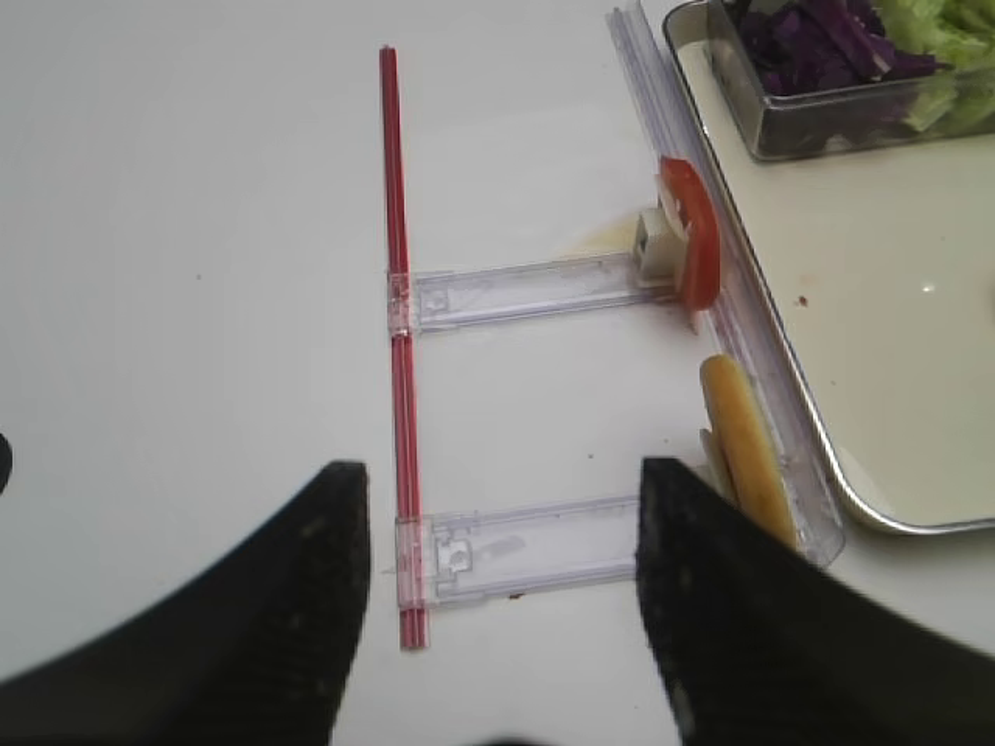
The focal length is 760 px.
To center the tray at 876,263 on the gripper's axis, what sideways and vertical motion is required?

right: 20.1 cm, then down: 4.2 cm

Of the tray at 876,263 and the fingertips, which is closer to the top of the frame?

the tray at 876,263

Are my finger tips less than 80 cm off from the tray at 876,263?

yes

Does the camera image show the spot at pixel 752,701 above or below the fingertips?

below

